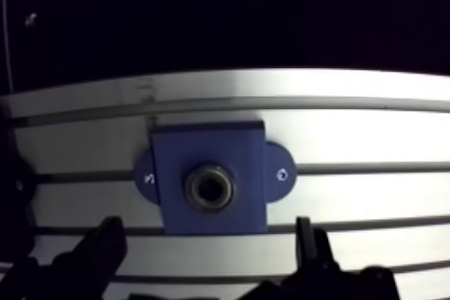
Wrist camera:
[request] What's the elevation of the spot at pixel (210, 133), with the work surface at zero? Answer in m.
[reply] roughly 0.026 meters
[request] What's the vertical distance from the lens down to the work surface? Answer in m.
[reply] roughly 0.248 meters
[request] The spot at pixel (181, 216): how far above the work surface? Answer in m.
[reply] roughly 0.027 meters
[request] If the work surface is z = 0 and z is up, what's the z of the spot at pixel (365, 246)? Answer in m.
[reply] roughly 0.000 meters
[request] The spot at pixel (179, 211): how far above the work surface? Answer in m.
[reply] roughly 0.027 meters
